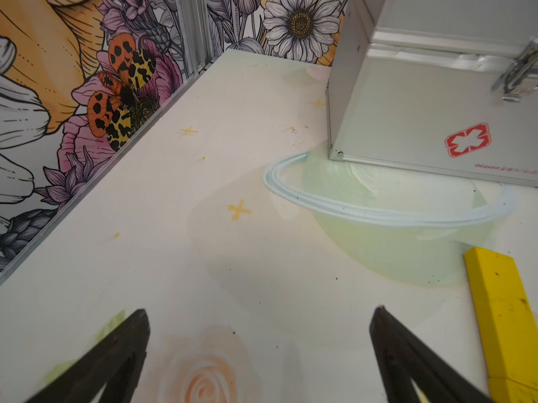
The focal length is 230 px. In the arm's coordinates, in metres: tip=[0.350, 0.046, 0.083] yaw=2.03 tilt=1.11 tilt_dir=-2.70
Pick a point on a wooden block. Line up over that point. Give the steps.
Wooden block: at (512, 346)
Where the gripper would land: (259, 344)
Offset right in the image ≈ 0.167 m
Offset up in the image ≈ -0.003 m
Image right, in the arm's axes = (cos(yaw), sin(yaw)) = (cos(2.03), sin(2.03)) = (-0.443, 0.896)
Image up, in the arm's axes = (-sin(yaw), cos(yaw)) = (-0.896, -0.443)
Move = offset right × image right + offset up × image up = 0.167 × (-0.443, 0.896) + (-0.003) × (-0.896, -0.443) = (-0.071, 0.151) m
New position = tip + move = (0.350, 0.046) + (-0.071, 0.151) = (0.279, 0.197) m
Distance to move = √((-0.071)² + 0.151²) = 0.167 m
Lined up before the move (within 0.02 m)? 0.167 ≥ 0.02, so no
